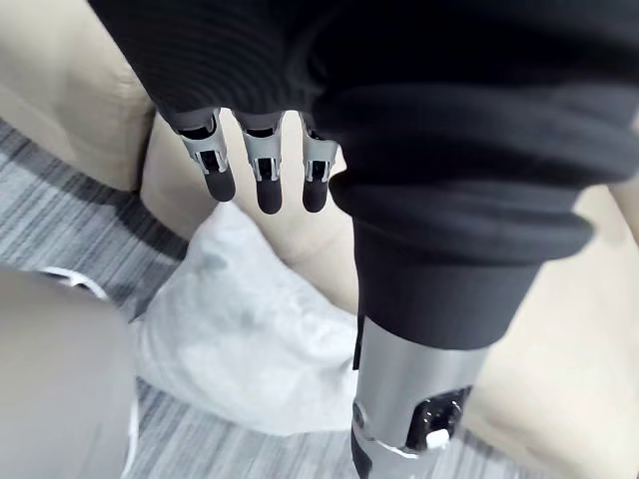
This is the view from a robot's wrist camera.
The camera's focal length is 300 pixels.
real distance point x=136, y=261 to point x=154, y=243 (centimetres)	4.0
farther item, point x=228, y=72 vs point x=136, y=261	point x=136, y=261
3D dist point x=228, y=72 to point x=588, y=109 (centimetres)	6.4
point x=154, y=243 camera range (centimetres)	52.9
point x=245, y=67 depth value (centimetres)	6.3
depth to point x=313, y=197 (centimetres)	17.8
